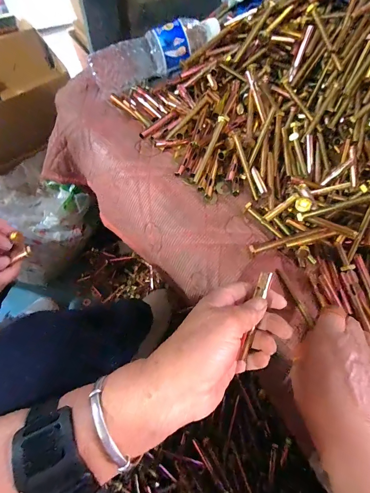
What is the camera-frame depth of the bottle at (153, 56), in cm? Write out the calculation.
Edges: (94, 77), (220, 27)
Real span parallel to the image plane: about 22.8 cm
Span in pixels = sqrt((220 - 94)^2 + (77 - 27)^2) = 136 px
Focal length: about 280 px
Distance = focal length * real span / span in pixels = 280 * 22.8 / 136 = 46.9 cm
